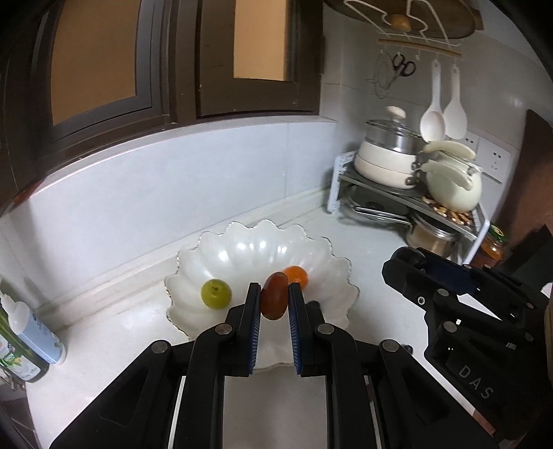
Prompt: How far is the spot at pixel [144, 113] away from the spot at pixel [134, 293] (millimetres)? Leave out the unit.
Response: 362

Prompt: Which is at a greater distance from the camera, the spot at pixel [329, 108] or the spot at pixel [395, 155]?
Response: spot at pixel [329, 108]

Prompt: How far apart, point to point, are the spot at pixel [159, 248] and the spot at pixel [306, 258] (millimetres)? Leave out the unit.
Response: 275

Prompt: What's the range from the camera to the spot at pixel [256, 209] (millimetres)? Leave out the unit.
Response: 475

